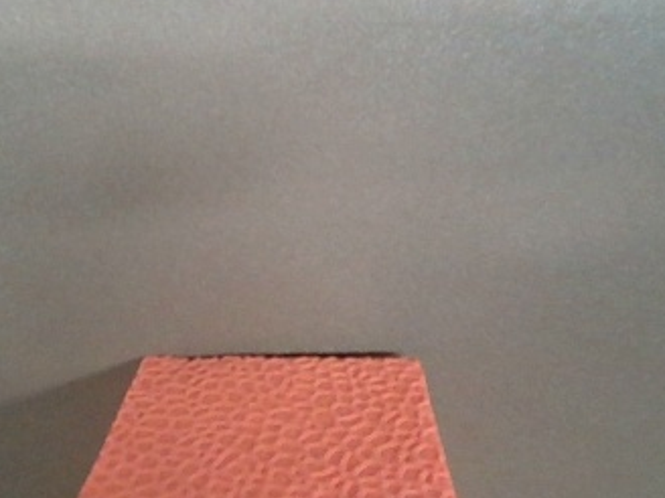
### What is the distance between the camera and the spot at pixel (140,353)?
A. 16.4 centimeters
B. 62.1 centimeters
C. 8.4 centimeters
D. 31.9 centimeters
A

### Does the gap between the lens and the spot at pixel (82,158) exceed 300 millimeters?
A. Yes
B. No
B

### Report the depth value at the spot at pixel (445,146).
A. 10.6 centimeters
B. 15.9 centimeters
B

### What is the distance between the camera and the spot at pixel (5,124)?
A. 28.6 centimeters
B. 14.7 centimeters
B

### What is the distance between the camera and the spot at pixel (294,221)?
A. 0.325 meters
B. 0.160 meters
B

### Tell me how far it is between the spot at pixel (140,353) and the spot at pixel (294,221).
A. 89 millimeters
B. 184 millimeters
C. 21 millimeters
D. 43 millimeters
D

